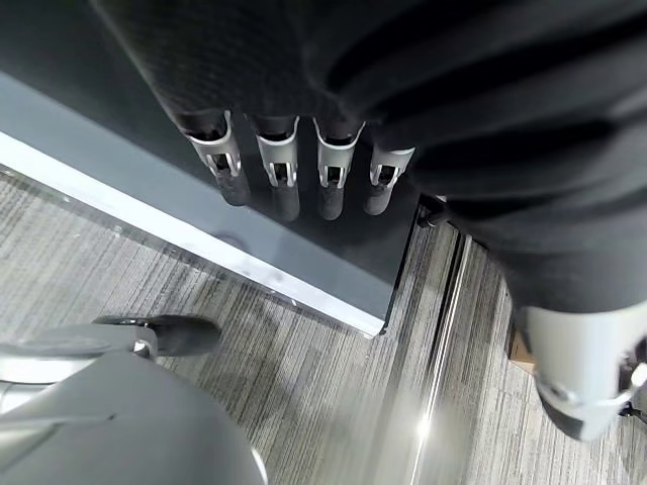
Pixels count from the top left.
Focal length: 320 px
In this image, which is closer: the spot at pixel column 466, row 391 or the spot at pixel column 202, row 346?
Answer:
the spot at pixel column 202, row 346
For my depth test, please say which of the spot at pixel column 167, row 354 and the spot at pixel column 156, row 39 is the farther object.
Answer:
The more distant is the spot at pixel column 167, row 354.
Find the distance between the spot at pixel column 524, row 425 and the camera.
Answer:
28.5 inches or so.
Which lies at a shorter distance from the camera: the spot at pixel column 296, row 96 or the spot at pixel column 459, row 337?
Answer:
The spot at pixel column 296, row 96 is in front.
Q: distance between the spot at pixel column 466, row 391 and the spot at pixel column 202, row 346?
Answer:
I get 21.4 inches.
